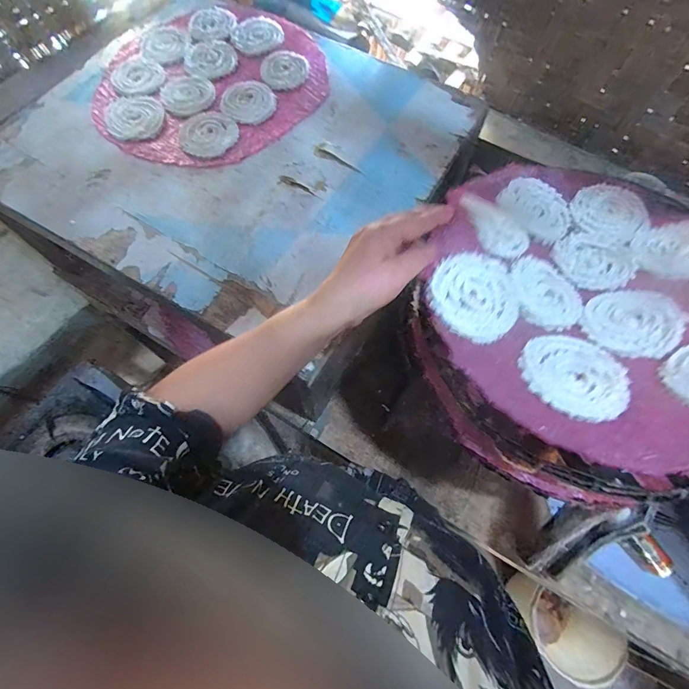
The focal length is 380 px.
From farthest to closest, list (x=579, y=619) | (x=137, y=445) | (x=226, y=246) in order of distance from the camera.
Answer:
(x=579, y=619)
(x=226, y=246)
(x=137, y=445)

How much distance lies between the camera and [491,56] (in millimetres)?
725

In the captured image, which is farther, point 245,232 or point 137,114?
point 137,114

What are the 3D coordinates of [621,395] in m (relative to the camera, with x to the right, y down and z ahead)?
(0.208, 0.038, 0.290)

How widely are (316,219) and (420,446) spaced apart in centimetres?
38.8

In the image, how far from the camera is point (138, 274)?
46.3cm

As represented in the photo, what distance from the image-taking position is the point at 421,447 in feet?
2.057

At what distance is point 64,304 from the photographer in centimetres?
93.5

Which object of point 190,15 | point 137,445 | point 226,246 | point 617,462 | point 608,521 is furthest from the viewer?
point 190,15

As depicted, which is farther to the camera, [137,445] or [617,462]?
[137,445]

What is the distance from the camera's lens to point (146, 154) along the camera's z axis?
54.0 centimetres

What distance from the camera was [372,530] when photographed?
0.304 m

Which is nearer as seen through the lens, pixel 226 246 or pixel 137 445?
pixel 137 445

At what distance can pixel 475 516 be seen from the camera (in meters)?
0.595

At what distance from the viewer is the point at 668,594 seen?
0.555m

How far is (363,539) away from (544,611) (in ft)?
4.073

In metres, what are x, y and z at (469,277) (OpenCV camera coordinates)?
(0.106, -0.057, 0.327)

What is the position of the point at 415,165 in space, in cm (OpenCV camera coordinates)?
(10.1, -25.3, 54.2)

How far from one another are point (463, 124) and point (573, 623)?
4.446 ft

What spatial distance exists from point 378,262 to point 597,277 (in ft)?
0.774

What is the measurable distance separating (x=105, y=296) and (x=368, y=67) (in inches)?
25.50

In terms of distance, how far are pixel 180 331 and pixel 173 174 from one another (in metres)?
0.247

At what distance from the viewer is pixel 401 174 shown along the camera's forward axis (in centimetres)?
53.6
